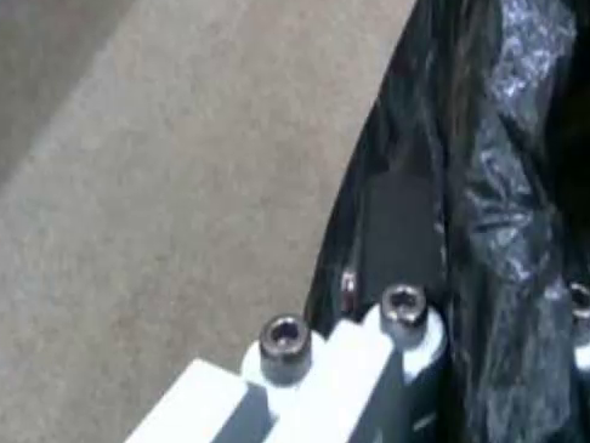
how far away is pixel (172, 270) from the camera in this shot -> 47.7cm
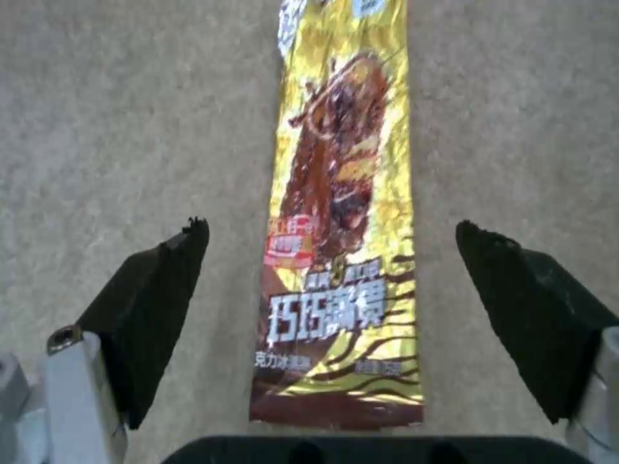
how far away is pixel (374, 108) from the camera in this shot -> 17.1cm
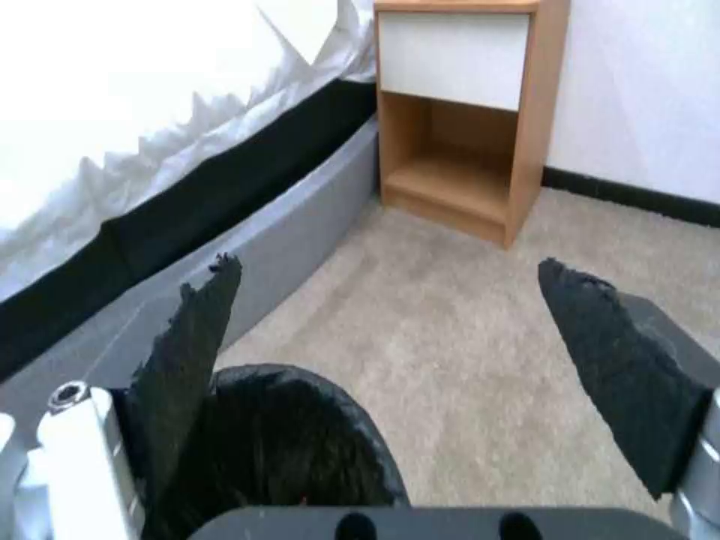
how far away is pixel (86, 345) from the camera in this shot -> 59.7cm
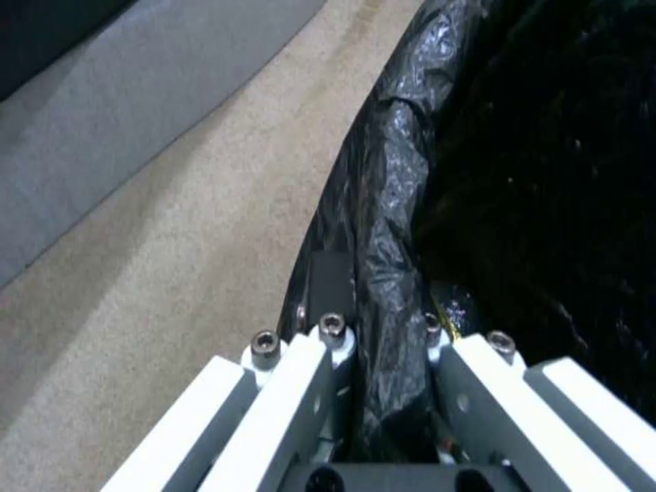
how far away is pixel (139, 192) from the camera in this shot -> 52.1cm
